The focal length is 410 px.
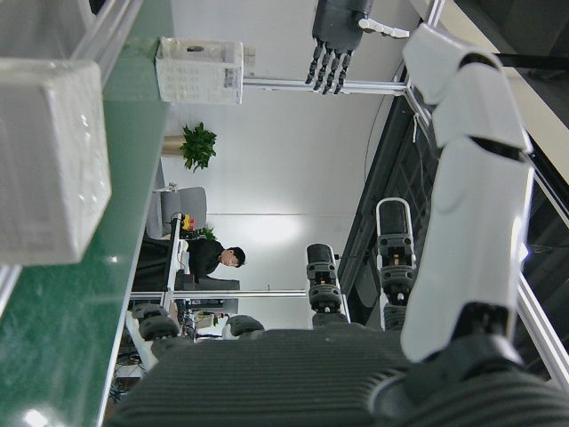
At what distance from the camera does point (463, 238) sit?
12.4 cm

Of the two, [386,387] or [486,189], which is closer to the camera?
[386,387]

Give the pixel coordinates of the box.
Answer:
[200,70]

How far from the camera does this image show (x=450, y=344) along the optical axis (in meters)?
0.11

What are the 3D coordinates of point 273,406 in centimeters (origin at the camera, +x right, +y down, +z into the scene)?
(-0.3, 4.4, 9.6)

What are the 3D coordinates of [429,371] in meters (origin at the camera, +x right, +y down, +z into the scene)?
(0.036, 0.039, 0.104)

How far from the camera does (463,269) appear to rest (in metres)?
0.12

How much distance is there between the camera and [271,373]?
10.5 cm

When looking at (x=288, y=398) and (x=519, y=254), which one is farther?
(x=519, y=254)

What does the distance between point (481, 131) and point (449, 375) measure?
0.263 feet

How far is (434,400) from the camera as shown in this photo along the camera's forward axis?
92 millimetres

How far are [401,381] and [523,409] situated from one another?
28 millimetres

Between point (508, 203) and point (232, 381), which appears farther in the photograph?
point (508, 203)

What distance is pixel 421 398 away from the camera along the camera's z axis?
101 mm

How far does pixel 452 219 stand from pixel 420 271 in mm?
20

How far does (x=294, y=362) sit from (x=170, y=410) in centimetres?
3.3

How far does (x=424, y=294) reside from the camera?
129mm

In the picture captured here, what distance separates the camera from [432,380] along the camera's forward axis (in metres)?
0.10
